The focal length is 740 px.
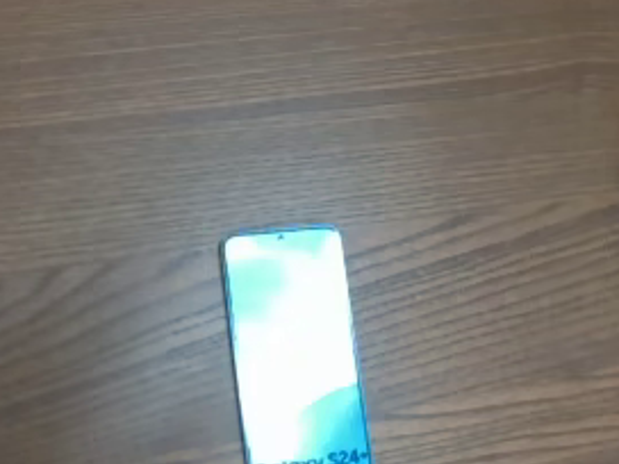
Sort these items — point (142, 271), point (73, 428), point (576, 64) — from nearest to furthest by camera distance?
1. point (73, 428)
2. point (142, 271)
3. point (576, 64)

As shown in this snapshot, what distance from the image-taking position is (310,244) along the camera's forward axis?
1.534 feet

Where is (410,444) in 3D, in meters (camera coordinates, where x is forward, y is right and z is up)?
(0.460, 0.064, -0.134)

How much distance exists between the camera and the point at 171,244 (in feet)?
1.50

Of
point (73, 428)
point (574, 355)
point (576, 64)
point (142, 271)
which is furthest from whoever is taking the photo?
point (576, 64)

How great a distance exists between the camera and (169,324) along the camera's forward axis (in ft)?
1.47

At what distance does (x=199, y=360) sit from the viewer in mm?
445

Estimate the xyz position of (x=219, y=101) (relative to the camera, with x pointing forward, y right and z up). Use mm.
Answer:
(486, -58, 84)

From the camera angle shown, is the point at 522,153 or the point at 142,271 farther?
the point at 522,153

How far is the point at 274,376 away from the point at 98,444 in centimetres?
10.9

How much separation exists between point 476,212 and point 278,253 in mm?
143

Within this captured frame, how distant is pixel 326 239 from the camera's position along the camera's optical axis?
47.0 cm

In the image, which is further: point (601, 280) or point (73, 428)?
point (601, 280)

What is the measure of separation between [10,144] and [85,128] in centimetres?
4.5

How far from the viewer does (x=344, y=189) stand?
490 millimetres

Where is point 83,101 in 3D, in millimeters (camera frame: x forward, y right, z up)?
(468, -142, 81)

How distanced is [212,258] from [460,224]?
0.17m

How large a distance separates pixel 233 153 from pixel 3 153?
0.457ft

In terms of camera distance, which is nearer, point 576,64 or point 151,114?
point 151,114

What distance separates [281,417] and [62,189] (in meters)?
0.19

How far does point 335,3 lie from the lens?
1.708ft

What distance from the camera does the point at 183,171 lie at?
47.1 centimetres

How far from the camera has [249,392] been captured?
1.446ft
